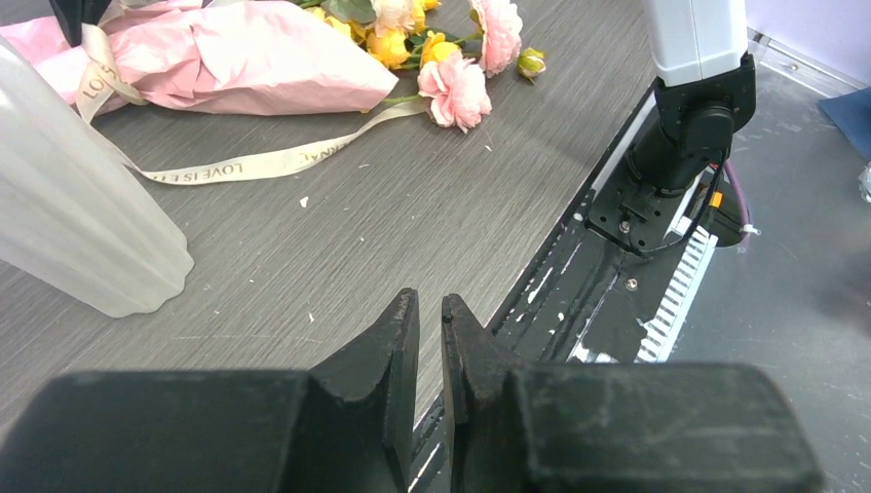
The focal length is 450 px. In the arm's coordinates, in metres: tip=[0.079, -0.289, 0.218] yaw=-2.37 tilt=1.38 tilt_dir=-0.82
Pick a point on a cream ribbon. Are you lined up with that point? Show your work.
Cream ribbon: pixel (279, 163)
Where the gripper would land if lowered vertically: (395, 406)
Error right in the picture ≈ -0.115 m
Error up in the picture ≈ 0.206 m
Picture right, in the arm's axes = (cos(yaw), sin(yaw)) = (cos(-2.37), sin(-2.37)) = (-0.717, -0.697)
Picture up, in the arm's axes = (-sin(yaw), cos(yaw)) = (0.697, -0.717)
Move = error right * picture right + error up * picture up = -0.115 * (-0.717, -0.697) + 0.206 * (0.697, -0.717) = (0.226, -0.068) m
Goal = tip + move = (0.079, -0.289) + (0.226, -0.068) = (0.305, -0.357) m
Distance to move = sqrt(0.226^2 + (-0.068)^2) = 0.236 m
Lined up (within 0.02 m)? 0.236 >= 0.02, so no
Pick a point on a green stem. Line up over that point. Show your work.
Green stem: pixel (415, 97)
Where the gripper would land if lowered vertically: (395, 406)
Error right in the picture ≈ 0.005 m
Error up in the picture ≈ 0.301 m
Picture right, in the arm's axes = (cos(yaw), sin(yaw)) = (cos(-2.37), sin(-2.37)) = (-0.717, -0.697)
Picture up, in the arm's axes = (-sin(yaw), cos(yaw)) = (0.697, -0.717)
Move = error right * picture right + error up * picture up = 0.005 * (-0.717, -0.697) + 0.301 * (0.697, -0.717) = (0.206, -0.219) m
Goal = tip + move = (0.079, -0.289) + (0.206, -0.219) = (0.285, -0.508) m
Distance to move = sqrt(0.206^2 + (-0.219)^2) = 0.301 m
Lined up to begin with (within 0.02 m)? 0.301 >= 0.02, so no
